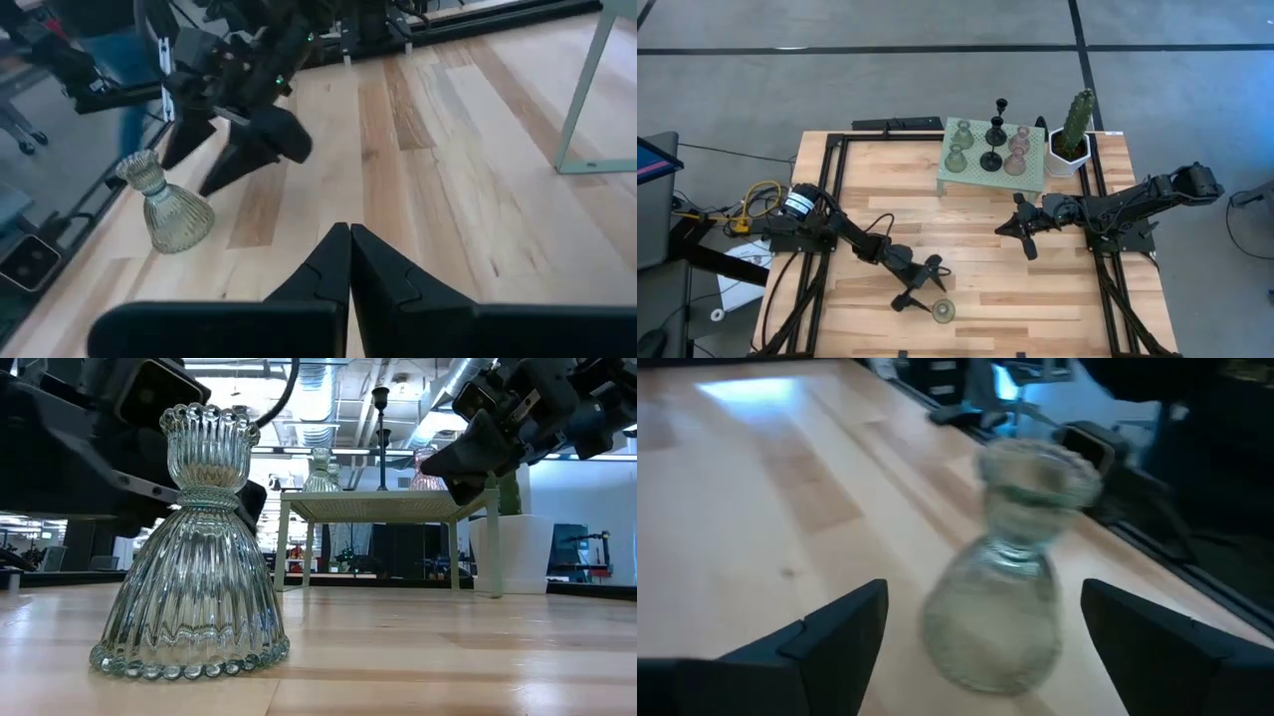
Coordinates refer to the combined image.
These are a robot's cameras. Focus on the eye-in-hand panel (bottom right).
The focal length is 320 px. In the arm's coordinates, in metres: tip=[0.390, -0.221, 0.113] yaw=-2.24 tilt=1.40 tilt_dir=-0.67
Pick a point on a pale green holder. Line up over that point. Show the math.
Pale green holder: at (1007, 573)
Spot straight below the gripper: (982, 700)
Offset right in the picture ≈ 0.010 m
Offset up in the picture ≈ 0.019 m
Picture right, in the arm's axes = (cos(yaw), sin(yaw)) = (cos(-2.24), sin(-2.24)) = (-0.620, -0.784)
Picture up, in the arm's axes = (-sin(yaw), cos(yaw)) = (0.784, -0.620)
Move = offset right · picture right + offset up · picture up = 0.010 · (-0.620, -0.784) + 0.019 · (0.784, -0.620) = (0.009, -0.020) m
Target = tip + move = (0.390, -0.221) + (0.009, -0.020) = (0.399, -0.241) m
Distance to move = √(0.009² + (-0.020)²) = 0.022 m
Lined up already (within 0.02 m)? 0.022 ≥ 0.02, so no
